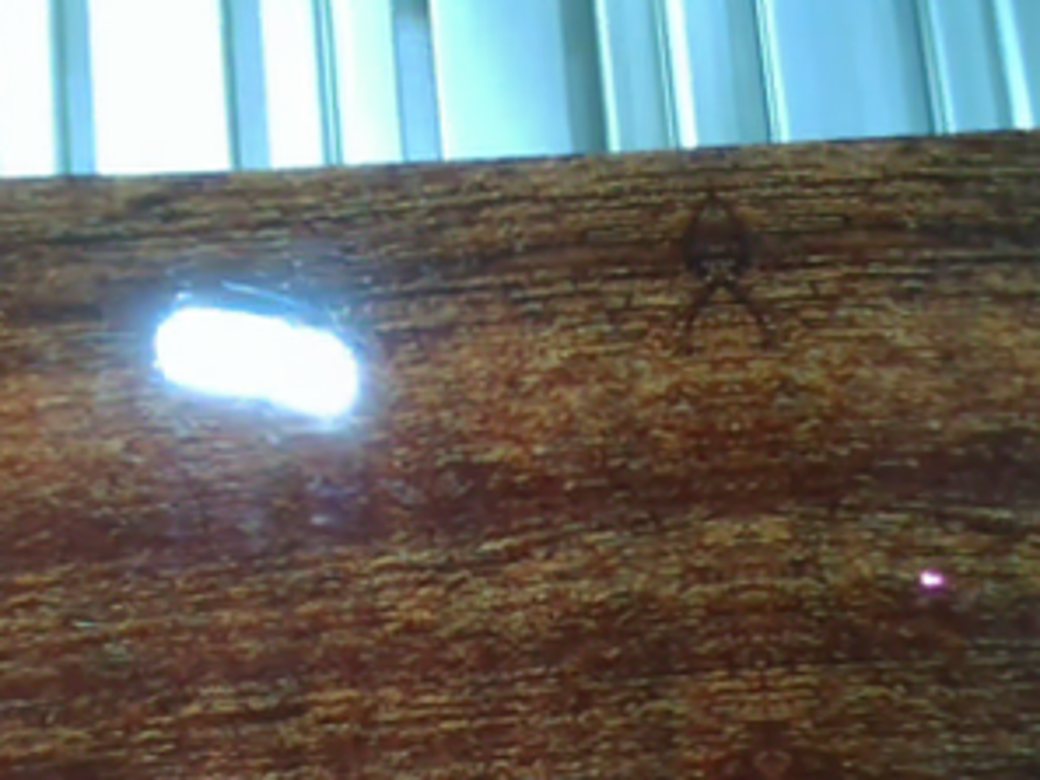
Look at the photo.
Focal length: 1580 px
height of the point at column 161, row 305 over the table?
0.0 centimetres
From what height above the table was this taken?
32.6 centimetres
